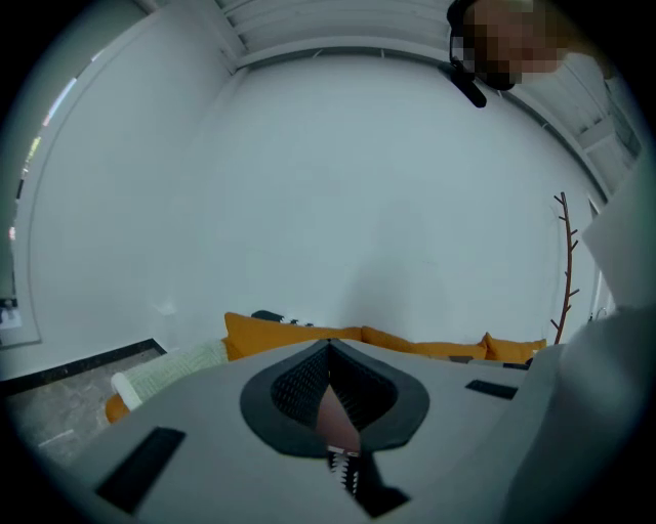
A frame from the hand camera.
(1) Which of the two, point 456,207 or point 252,153, is further from the camera?
(A) point 252,153
(B) point 456,207
Solution: (A)
(2) I'm checking: point 279,173 further than 140 cm from the camera?
(A) Yes
(B) No
Solution: (B)
(3) What's the distance between point 252,153 and point 327,135?
(A) 45.4 cm
(B) 22.9 cm
Solution: (A)
